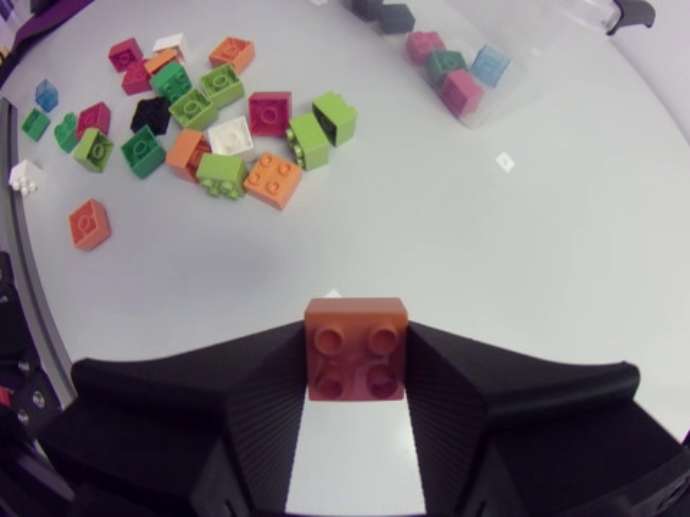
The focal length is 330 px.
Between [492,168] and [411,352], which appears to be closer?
[411,352]

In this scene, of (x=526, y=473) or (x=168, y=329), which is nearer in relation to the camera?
(x=526, y=473)

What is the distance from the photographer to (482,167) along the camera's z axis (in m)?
0.258

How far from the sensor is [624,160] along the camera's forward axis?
0.914ft

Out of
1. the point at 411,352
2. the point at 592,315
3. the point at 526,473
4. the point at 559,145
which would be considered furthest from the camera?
the point at 559,145

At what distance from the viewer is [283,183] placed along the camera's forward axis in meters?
0.224

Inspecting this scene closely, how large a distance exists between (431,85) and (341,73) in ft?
0.281

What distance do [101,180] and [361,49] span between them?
283 mm

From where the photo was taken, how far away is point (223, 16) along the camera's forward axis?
0.930 ft

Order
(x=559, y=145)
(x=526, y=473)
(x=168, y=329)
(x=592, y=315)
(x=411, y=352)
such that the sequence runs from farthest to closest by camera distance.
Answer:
(x=559, y=145)
(x=592, y=315)
(x=168, y=329)
(x=411, y=352)
(x=526, y=473)

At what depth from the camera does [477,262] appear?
240 mm

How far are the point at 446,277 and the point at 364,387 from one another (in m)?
0.156

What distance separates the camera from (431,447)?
0.067 metres

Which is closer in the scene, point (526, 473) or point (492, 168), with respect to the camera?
point (526, 473)

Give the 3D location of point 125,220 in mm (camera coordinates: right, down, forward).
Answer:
(-186, -30, 230)

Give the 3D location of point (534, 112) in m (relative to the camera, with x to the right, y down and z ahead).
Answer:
(0.198, -0.152, 0.277)

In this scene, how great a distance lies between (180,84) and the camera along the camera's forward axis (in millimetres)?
240

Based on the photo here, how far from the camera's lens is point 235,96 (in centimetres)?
24.9

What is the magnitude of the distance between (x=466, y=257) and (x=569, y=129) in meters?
0.211

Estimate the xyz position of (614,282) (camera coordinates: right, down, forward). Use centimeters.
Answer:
(26.8, 2.8, 24.5)

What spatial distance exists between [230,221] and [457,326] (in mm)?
187

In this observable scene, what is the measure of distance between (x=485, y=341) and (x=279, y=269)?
0.163 meters

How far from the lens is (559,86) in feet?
0.957
